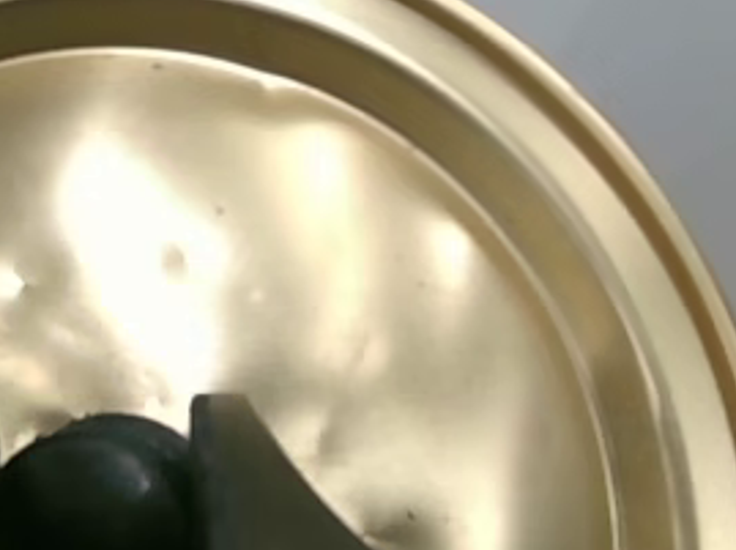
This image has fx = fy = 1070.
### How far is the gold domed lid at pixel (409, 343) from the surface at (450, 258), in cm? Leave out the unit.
1.4

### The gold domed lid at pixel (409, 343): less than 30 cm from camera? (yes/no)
yes

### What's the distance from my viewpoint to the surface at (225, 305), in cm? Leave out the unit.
15.1

